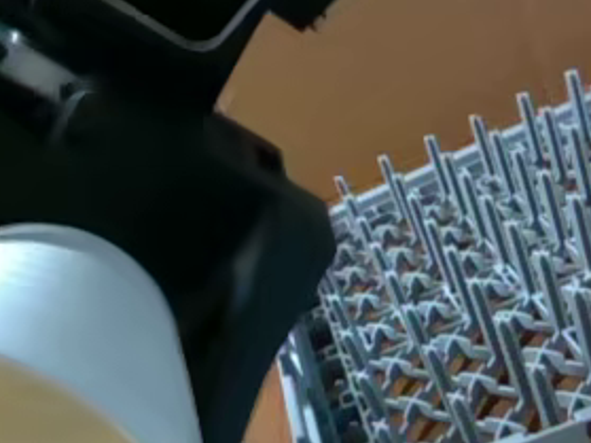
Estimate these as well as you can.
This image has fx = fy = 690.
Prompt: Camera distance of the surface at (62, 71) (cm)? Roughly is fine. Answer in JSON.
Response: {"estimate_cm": 15}

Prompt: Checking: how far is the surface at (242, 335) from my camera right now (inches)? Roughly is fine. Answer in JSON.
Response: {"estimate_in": 6}

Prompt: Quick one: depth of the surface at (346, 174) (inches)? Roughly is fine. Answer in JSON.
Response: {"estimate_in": 37}

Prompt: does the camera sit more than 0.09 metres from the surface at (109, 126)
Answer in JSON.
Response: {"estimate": true}

